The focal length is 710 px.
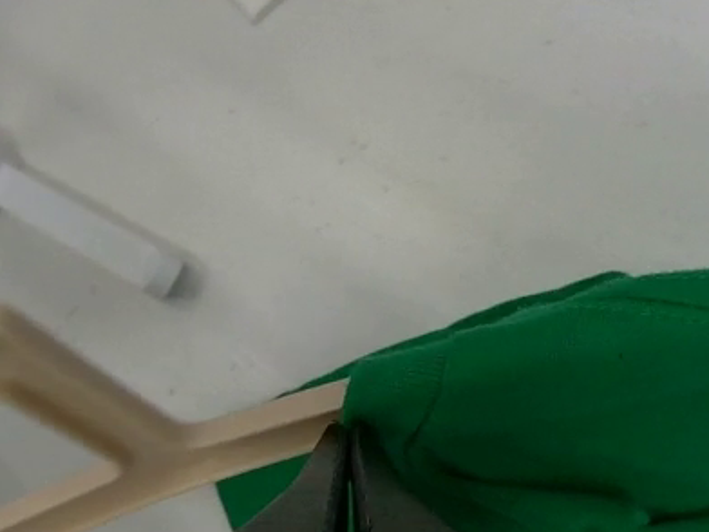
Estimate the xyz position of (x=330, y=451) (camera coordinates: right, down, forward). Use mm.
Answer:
(-4, 32, 121)

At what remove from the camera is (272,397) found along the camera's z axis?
0.45 m

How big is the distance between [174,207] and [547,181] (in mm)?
243

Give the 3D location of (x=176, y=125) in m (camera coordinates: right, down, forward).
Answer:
(-0.122, -0.095, 0.496)

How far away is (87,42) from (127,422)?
0.45m

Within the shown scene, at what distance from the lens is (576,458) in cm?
15.5

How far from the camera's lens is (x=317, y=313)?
0.45 metres

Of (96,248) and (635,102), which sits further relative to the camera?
(96,248)

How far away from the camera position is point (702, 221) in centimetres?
40.3

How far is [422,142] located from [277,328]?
148mm

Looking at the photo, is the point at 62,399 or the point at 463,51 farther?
the point at 463,51

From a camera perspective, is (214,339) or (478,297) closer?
(478,297)

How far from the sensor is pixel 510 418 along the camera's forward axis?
5.74 inches

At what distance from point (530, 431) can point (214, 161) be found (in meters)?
0.38

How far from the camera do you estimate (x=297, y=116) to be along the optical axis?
0.47 metres

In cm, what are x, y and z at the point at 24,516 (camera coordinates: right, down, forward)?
(-7.5, 5.6, 15.5)

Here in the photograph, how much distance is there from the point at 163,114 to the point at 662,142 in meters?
0.32

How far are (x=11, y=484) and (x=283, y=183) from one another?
285mm

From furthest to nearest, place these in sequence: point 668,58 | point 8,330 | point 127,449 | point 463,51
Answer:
point 463,51 > point 668,58 > point 127,449 > point 8,330

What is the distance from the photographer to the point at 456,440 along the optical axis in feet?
0.48

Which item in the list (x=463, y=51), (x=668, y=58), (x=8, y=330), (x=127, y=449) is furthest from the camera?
(x=463, y=51)

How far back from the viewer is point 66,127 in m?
0.52

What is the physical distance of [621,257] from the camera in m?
0.41
